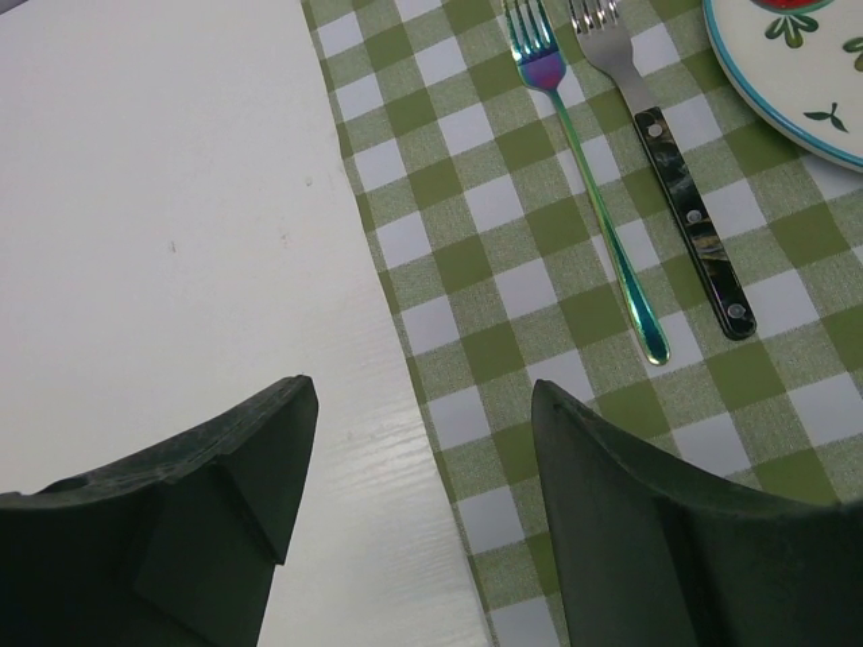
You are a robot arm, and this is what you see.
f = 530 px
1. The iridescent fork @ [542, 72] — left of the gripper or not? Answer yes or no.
no
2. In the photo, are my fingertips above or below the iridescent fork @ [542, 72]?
below
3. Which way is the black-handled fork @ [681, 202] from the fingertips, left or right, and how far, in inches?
right by 5
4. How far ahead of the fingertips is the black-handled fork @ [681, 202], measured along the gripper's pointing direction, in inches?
5
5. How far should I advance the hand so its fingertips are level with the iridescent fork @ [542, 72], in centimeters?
20
